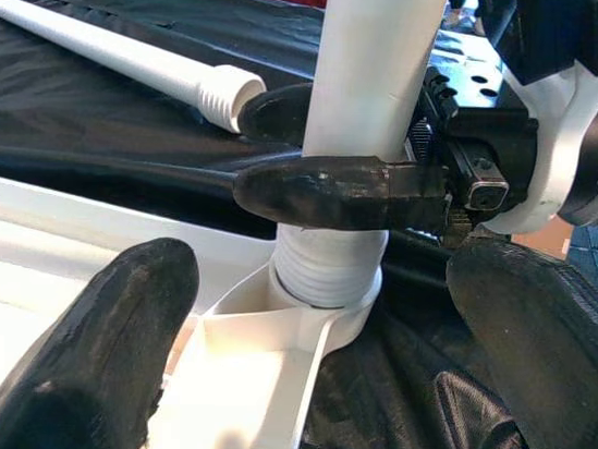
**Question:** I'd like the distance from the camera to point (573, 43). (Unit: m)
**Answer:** Approximately 0.110 metres

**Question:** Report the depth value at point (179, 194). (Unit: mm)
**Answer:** Approximately 244 millimetres

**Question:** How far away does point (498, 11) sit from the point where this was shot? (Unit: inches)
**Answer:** Approximately 4.7 inches

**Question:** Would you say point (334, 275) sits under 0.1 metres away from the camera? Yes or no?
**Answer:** No

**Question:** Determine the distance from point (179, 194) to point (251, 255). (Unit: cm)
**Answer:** Approximately 6.6 centimetres

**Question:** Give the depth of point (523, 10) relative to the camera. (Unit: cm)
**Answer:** Approximately 11.0 centimetres

